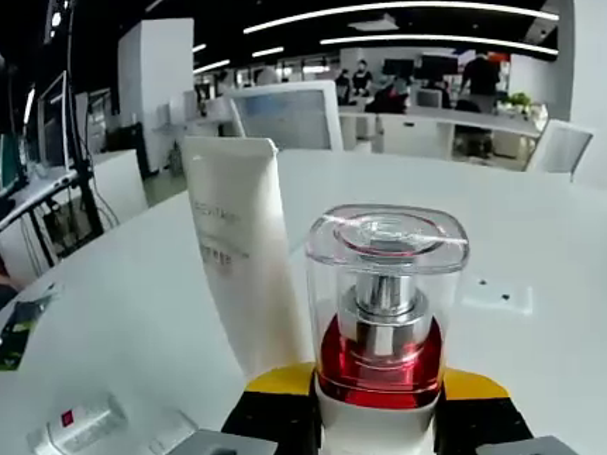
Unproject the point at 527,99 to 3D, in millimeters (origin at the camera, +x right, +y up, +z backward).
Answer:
(3491, 2179, -3507)

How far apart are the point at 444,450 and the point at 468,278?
0.920 ft

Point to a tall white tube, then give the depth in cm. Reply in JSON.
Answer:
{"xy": [244, 252], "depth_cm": 9.8}

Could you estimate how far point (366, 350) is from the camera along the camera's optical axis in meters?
0.070

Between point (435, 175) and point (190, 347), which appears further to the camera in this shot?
point (435, 175)

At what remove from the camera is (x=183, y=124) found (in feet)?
11.120

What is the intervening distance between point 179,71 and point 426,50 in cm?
413.6

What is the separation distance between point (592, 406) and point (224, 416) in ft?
0.927

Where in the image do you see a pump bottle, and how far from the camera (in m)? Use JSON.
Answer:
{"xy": [382, 344], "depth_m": 0.068}

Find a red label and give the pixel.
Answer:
[69, 420]

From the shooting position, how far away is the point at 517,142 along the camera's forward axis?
121.90 inches

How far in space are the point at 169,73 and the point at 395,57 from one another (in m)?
3.811

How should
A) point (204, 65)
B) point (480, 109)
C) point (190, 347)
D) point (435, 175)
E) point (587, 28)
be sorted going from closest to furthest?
point (190, 347)
point (435, 175)
point (587, 28)
point (480, 109)
point (204, 65)

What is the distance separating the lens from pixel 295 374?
0.314 feet

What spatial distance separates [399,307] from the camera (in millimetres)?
65

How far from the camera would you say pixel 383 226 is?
0.243ft

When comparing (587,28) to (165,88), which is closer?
(587,28)

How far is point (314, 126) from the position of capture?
1036mm

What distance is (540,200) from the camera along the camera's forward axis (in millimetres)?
464

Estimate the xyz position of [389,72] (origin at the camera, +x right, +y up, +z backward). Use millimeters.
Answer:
(1366, 2731, -4558)
